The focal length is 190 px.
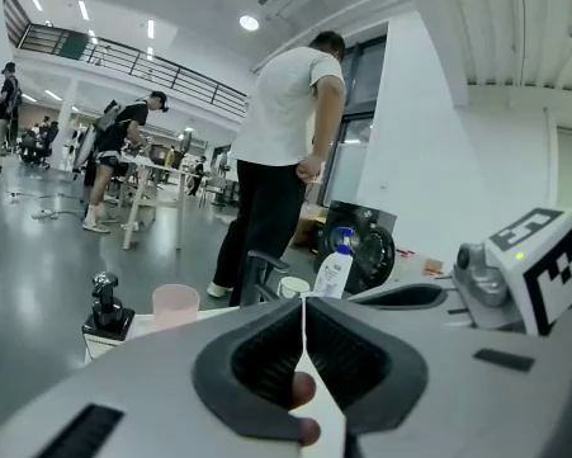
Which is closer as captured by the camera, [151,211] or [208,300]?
[208,300]

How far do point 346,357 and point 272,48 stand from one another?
6.914 m

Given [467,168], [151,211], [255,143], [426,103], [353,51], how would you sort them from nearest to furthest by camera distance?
[255,143] < [467,168] < [426,103] < [151,211] < [353,51]

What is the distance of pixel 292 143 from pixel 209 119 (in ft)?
17.993

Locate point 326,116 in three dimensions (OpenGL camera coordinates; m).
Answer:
(0.149, 0.420, -0.623)

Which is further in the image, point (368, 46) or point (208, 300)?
point (368, 46)

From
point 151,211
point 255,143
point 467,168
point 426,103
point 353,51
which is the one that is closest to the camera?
point 255,143

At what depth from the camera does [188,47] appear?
3.772 m

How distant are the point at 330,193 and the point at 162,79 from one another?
5.435 meters

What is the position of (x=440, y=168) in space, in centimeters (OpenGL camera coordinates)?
(181.8, 67.2, -175.9)

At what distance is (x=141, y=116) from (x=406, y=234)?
3.235 meters

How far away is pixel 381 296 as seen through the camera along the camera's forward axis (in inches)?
6.42

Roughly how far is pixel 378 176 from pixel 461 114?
4.425 ft

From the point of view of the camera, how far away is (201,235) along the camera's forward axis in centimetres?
233.1

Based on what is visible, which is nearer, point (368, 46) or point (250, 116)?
point (250, 116)

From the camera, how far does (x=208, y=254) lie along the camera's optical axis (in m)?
1.884

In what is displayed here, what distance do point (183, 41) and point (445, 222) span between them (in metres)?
7.419

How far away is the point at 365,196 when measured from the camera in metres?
2.521

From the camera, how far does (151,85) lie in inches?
143.48

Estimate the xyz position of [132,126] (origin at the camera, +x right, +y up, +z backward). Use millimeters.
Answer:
(-1515, 938, -1420)

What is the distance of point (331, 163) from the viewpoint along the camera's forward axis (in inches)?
132.55

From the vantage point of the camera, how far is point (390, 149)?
224.7 centimetres

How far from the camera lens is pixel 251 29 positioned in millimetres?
3614
